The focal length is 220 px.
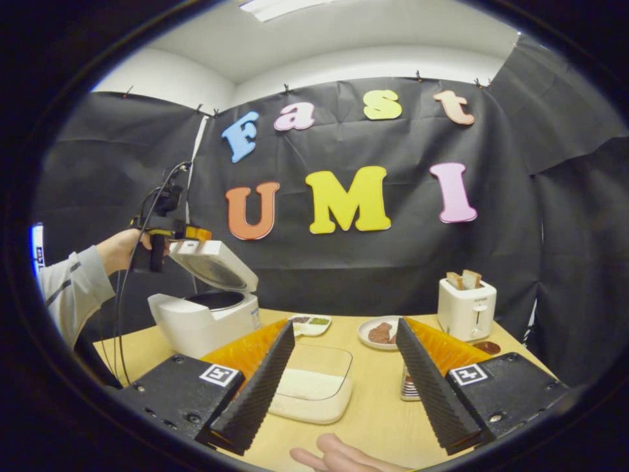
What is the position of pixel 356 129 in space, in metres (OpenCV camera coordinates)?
(0.193, -0.605, 0.914)

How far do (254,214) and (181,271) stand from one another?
54.2 centimetres

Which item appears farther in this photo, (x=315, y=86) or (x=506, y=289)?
(x=315, y=86)

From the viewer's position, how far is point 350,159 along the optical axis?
2.998 feet

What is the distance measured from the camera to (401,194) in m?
0.83

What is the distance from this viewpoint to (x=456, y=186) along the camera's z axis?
743mm

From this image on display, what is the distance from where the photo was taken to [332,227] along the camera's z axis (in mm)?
918

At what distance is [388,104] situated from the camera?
0.88 meters

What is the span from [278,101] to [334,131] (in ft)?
1.44

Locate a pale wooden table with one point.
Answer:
[372, 400]

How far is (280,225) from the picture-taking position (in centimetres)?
98.1

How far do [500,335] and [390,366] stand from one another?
34.7 cm

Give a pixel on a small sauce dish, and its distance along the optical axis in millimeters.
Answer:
[310, 322], 697 millimeters

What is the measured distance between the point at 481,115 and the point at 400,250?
3.233ft

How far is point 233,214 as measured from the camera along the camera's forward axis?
987mm

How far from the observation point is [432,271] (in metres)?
0.77

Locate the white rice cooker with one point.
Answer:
[202, 321]

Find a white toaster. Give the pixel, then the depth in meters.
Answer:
[467, 308], 0.391 meters

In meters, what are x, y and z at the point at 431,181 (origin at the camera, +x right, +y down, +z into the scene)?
(0.499, -0.273, 0.786)

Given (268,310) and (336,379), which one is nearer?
(336,379)

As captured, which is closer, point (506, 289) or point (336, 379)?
point (336, 379)
